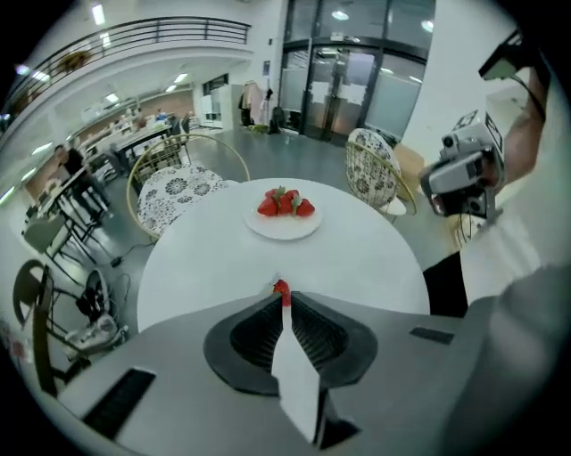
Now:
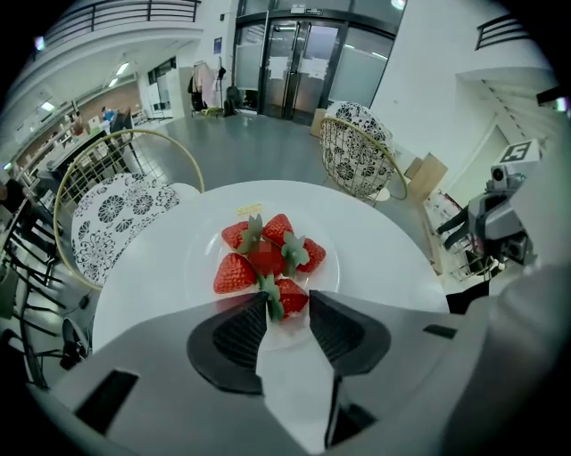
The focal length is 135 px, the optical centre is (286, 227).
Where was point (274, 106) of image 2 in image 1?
[314, 128]
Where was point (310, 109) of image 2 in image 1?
[346, 133]
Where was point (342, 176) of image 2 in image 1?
[360, 190]
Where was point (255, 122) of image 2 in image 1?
[296, 141]
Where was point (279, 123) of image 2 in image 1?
[318, 144]
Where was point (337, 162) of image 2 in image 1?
[356, 178]
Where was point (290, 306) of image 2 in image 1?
[288, 211]
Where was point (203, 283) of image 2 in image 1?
[252, 211]
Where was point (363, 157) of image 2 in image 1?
[375, 173]
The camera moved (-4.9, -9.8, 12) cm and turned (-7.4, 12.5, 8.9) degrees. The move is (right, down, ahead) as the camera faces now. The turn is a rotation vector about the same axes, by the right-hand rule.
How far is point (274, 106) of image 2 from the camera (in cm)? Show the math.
Match in image 1: (314, 128)
Lens distortion: too large to triangulate
Depth: about 267.0 cm
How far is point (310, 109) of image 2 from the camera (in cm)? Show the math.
Match in image 1: (346, 133)
Lens distortion: too large to triangulate
Depth: about 249.2 cm
